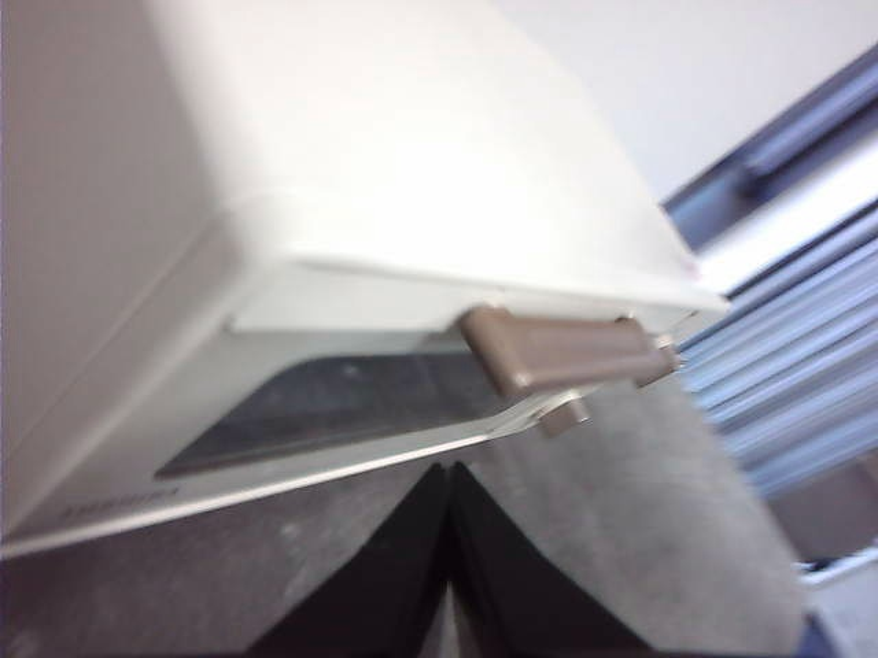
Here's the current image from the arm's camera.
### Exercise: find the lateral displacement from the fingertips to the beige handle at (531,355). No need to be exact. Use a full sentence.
The lateral offset of the beige handle at (531,355) from the gripper fingertips is 2 centimetres right.

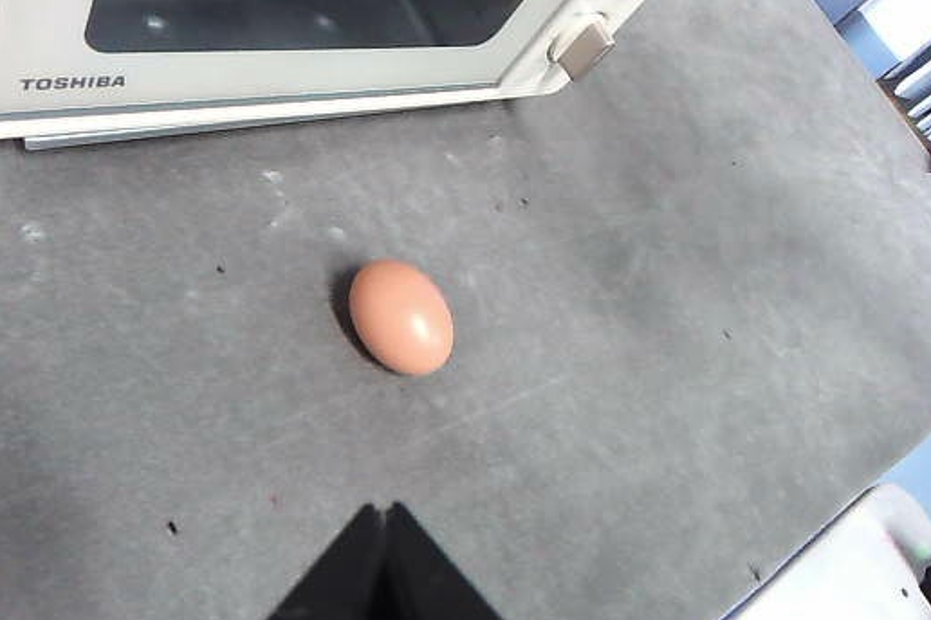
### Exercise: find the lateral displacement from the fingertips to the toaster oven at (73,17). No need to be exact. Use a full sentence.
The lateral offset of the toaster oven at (73,17) from the gripper fingertips is 11 centimetres left.

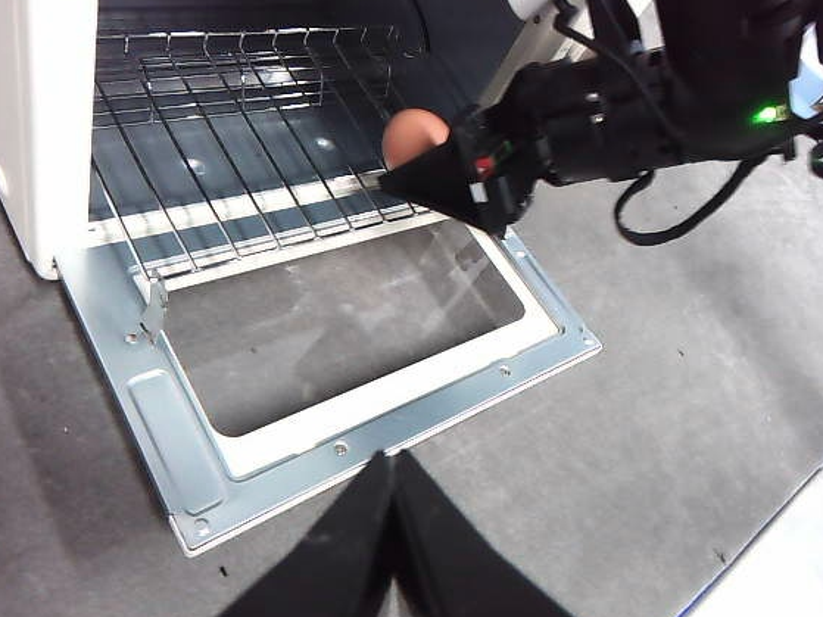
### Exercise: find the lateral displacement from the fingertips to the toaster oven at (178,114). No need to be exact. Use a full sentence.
The lateral offset of the toaster oven at (178,114) from the gripper fingertips is 14 centimetres left.

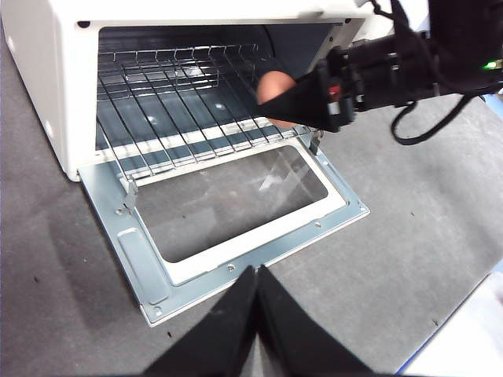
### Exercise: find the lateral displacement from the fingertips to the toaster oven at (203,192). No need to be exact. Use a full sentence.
The lateral offset of the toaster oven at (203,192) from the gripper fingertips is 7 centimetres left.

